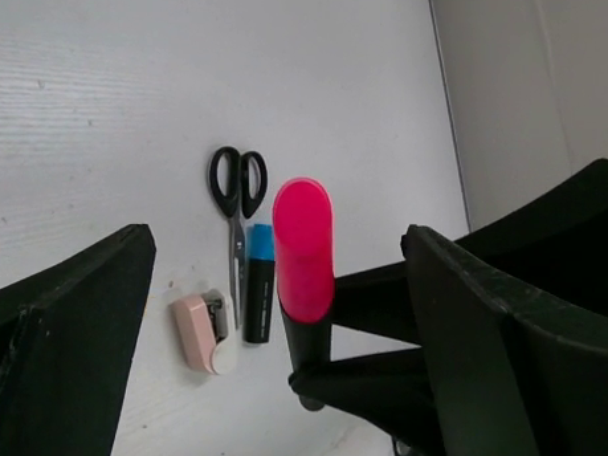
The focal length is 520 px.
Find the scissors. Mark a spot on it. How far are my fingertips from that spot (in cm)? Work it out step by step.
Where the fingertips would meet: pixel (278, 235), depth: about 14.9 cm
Scissors: pixel (237, 196), depth: about 45.8 cm
Ahead = object depth - fingertip depth = 45.8 - 14.9 = 30.9 cm
Right of the fingertips: about -4.8 cm
Down from the fingertips: about 0.0 cm
Distance = sqrt(ahead^2 + right^2 + down^2) = sqrt(30.9^2 + (-4.8)^2 + 0.0^2) = 31.3 cm
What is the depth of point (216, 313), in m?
0.41
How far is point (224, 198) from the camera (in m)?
0.45
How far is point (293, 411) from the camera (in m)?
0.49
